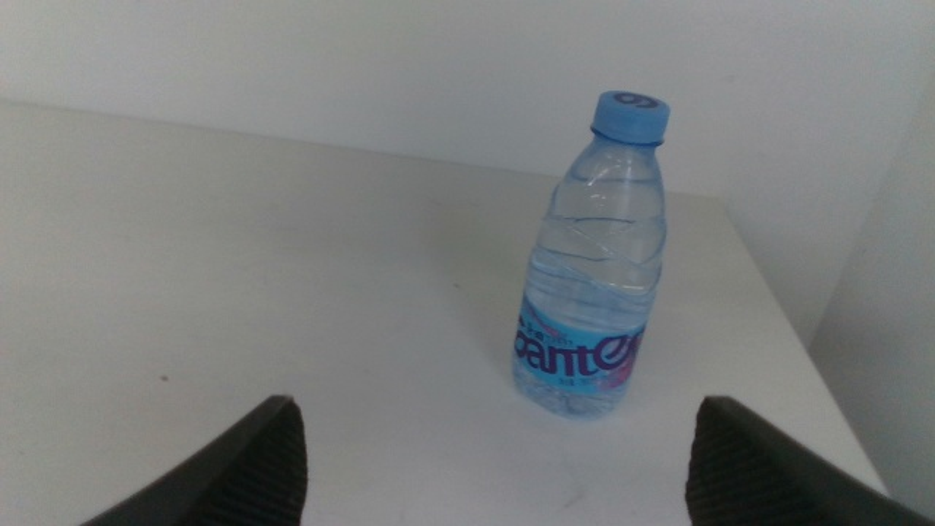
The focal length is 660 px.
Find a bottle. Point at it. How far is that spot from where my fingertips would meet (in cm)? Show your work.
Where the fingertips would meet: pixel (498, 444), depth ~ 11.9 cm
Bottle: pixel (595, 257), depth ~ 29.9 cm
Forward = object depth - fingertip depth = 29.9 - 11.9 = 18.0 cm
Right of the fingertips ~ 5.5 cm
Down from the fingertips ~ -3.6 cm
Straight-line distance = sqrt(forward**2 + right**2 + down**2) = sqrt(18.0**2 + 5.5**2 + (-3.6)**2) = 19.2 cm
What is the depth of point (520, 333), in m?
0.341
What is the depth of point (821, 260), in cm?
65.4
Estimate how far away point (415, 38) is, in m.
0.575
